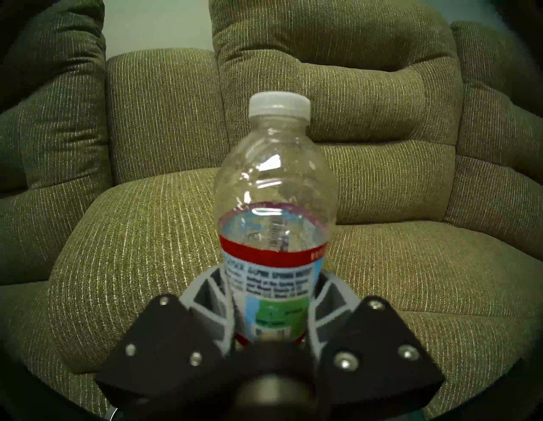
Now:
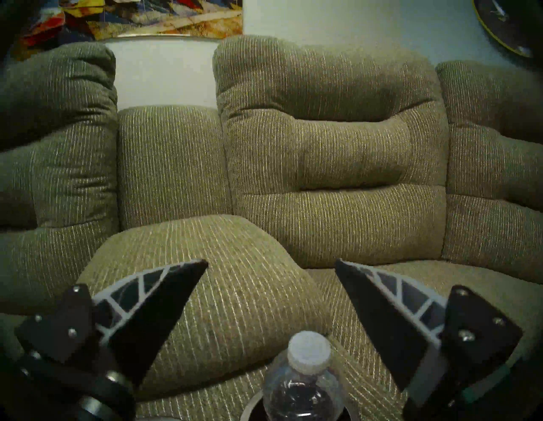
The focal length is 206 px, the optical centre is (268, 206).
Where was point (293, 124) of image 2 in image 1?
[299, 68]
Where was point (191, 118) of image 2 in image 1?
[184, 62]
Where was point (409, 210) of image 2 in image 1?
[418, 168]
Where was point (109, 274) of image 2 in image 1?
[100, 229]
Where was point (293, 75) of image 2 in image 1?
[300, 13]
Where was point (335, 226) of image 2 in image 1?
[340, 181]
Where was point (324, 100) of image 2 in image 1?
[334, 43]
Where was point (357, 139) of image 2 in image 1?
[369, 88]
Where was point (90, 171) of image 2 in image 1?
[78, 123]
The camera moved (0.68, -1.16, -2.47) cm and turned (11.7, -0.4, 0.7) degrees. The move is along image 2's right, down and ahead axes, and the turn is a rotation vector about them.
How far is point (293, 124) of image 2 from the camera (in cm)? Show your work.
Same point in image 1: (299, 68)
Lens distortion: too large to triangulate
Depth by eye ≈ 53.4 cm
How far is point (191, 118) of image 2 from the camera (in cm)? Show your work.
Same point in image 1: (184, 62)
Lens distortion: too large to triangulate
Depth by eye ≈ 58.2 cm
